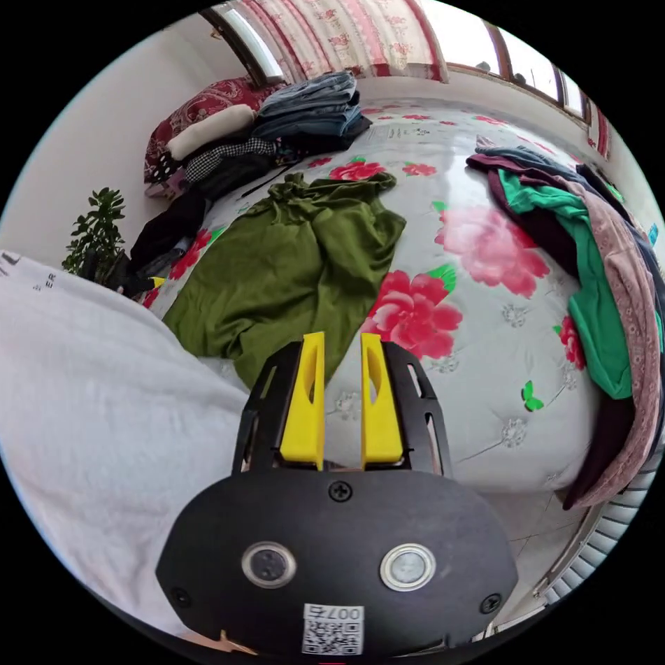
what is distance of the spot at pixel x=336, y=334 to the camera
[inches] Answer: 11 inches.
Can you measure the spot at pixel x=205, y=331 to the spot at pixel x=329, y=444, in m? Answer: 0.30 metres.
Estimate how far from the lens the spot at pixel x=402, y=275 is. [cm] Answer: 28 centimetres.
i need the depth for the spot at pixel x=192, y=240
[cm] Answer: 56 centimetres.
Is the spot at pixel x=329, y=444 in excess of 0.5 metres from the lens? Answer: No.
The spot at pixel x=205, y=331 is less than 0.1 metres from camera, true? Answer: No.
